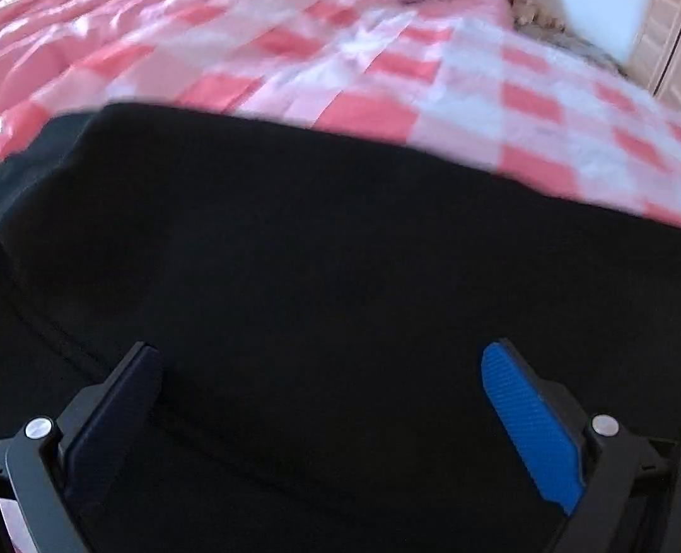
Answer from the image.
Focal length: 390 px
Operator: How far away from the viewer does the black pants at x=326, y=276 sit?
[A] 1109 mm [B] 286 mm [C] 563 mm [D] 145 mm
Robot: D
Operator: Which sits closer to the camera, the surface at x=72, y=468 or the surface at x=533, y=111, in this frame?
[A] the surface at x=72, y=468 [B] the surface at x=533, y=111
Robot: A
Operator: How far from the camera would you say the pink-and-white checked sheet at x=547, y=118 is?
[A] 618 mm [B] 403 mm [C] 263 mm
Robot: C
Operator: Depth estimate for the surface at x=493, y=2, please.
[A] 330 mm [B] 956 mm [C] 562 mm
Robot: B
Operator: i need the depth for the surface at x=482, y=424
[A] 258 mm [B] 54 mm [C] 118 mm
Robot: C
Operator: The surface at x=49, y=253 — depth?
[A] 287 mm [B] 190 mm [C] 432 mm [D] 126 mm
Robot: D
